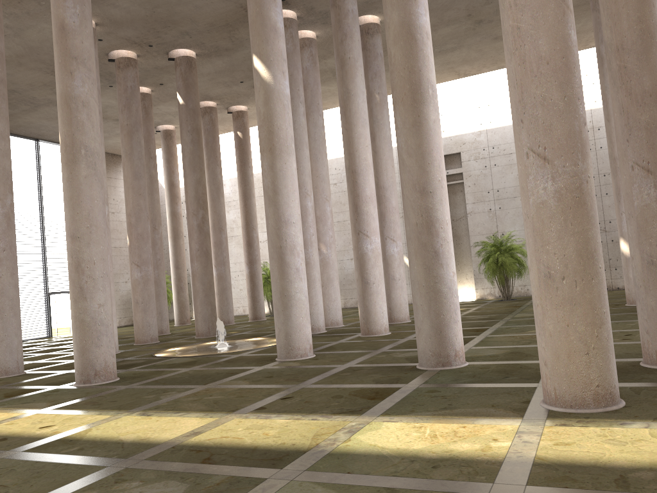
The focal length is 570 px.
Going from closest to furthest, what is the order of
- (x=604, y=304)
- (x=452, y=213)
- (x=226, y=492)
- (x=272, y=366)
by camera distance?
(x=226, y=492) → (x=604, y=304) → (x=272, y=366) → (x=452, y=213)

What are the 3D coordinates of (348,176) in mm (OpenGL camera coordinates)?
(570, 1981, -16040)

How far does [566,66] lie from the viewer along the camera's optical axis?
6291 mm

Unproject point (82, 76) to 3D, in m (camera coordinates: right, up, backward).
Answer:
(-5.09, 3.52, -11.77)

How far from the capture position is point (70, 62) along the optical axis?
11698 mm

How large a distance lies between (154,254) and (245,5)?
10.9 m

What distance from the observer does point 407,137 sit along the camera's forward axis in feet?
32.1

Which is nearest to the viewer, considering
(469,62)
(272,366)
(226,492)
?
(226,492)

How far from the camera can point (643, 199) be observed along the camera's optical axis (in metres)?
8.05

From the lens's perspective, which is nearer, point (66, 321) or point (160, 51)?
point (160, 51)

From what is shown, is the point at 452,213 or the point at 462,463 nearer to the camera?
the point at 462,463

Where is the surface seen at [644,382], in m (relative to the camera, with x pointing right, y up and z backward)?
(4.00, -1.72, -7.19)

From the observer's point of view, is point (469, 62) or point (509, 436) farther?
point (469, 62)

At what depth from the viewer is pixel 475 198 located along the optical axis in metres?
28.0

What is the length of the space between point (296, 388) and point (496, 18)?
17053 mm

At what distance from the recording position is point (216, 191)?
26.6m

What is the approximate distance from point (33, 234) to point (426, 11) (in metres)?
26.1

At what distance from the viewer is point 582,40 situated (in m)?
23.5

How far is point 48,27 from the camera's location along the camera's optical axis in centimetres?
1821

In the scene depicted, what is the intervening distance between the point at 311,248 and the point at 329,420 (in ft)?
38.2

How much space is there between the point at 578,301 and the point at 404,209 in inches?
167

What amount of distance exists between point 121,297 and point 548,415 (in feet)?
104

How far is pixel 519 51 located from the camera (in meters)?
6.47
